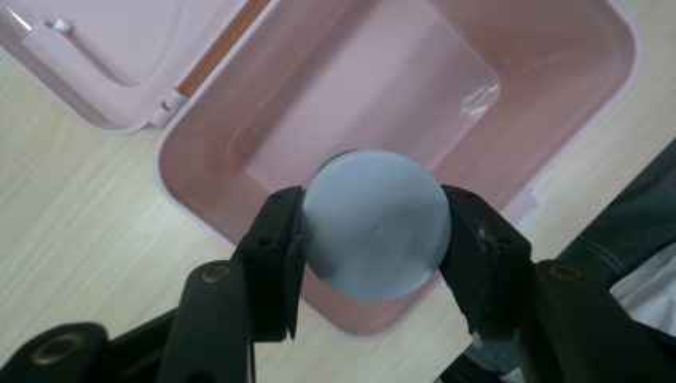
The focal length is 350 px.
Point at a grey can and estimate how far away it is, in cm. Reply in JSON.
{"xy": [375, 224], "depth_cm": 8.4}
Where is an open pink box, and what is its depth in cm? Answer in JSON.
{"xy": [560, 144], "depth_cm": 18.4}
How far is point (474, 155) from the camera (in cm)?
26.7
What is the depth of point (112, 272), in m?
0.304
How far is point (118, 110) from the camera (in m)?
0.182
